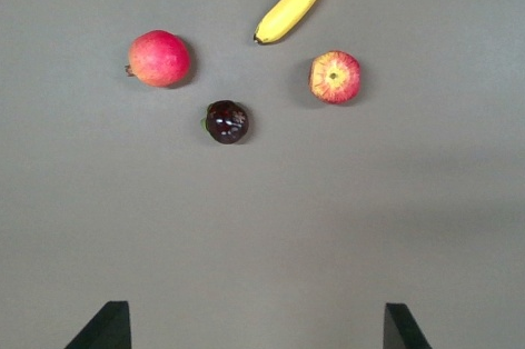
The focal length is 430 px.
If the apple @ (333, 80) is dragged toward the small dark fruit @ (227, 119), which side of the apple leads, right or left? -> left
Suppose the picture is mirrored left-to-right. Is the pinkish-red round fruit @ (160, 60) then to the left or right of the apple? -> right
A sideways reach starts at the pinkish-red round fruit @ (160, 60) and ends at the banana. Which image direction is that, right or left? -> right
